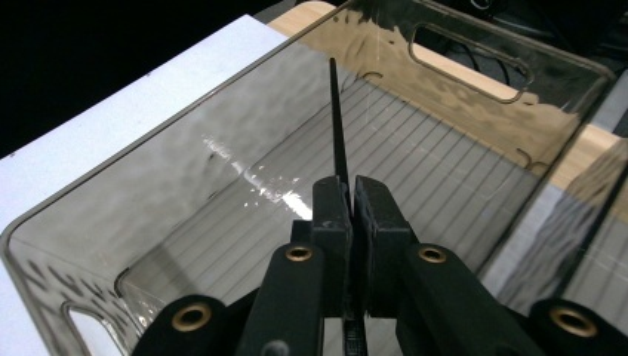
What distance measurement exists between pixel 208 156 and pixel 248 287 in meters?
0.083

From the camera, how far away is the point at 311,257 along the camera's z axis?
0.220 feet

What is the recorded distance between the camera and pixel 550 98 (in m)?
0.194

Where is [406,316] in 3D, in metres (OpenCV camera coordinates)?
(0.020, 0.031, 0.071)

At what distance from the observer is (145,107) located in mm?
279

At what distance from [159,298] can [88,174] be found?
0.085 meters

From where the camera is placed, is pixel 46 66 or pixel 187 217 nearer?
pixel 187 217

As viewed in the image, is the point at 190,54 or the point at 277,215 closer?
the point at 277,215

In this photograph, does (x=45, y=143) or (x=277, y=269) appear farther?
(x=45, y=143)

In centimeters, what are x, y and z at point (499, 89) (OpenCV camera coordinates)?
(13.1, -6.2, 22.6)

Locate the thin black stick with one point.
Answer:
(338, 140)

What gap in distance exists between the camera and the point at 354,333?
79mm

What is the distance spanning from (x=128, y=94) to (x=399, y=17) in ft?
0.788

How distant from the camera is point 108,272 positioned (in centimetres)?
18.8

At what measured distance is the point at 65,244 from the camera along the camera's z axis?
0.516 feet

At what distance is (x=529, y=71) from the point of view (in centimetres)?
19.2

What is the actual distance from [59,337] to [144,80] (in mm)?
244

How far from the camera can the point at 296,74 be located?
0.220 metres
